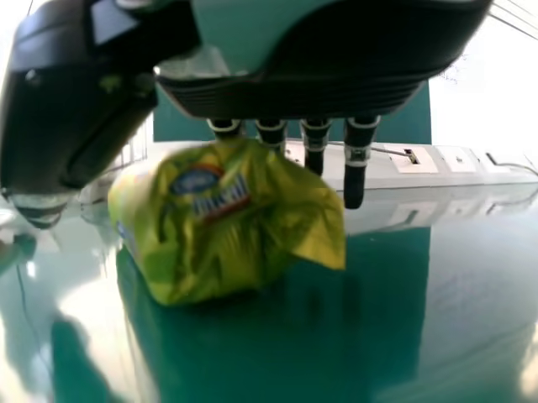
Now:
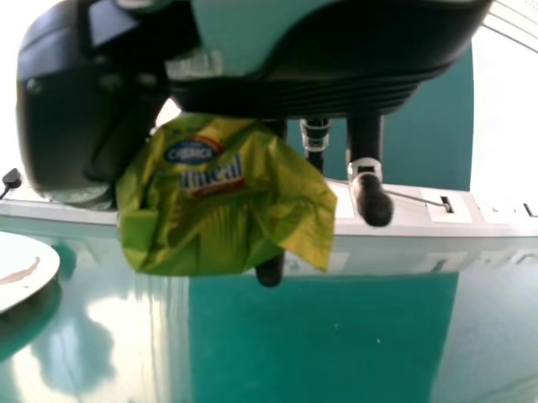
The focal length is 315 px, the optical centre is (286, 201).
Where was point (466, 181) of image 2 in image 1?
[427, 136]
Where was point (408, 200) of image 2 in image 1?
[373, 153]
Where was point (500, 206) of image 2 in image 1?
[464, 156]
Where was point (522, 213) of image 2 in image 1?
[486, 162]
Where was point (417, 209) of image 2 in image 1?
[383, 163]
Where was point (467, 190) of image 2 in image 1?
[429, 143]
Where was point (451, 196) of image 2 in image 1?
[415, 149]
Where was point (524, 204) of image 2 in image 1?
[487, 153]
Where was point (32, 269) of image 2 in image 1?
out of view
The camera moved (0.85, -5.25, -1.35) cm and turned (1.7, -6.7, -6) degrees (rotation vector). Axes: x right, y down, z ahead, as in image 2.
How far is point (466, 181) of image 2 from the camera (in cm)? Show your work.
In image 1: (427, 136)
Lens distortion: too large to triangulate
Depth by eye: about 71.5 cm
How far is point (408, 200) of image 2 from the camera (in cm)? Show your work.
In image 1: (373, 153)
Lens distortion: small
Without the rotation = (373, 153) rotated by (-1.7, 6.7, 6) degrees = (418, 172)
Shift in y = 172 - 200 = -28 px
Pixels from centre = 172 - 201 = -29 px
Depth = (focal length * move down - pixels from centre * move ahead) / shift = (315 * (-5.25) - (-29) * (-1.35)) / (-28) = (-1653.75 - 39.15) / (-28) = -1692.9 / (-28) = 60.5 cm
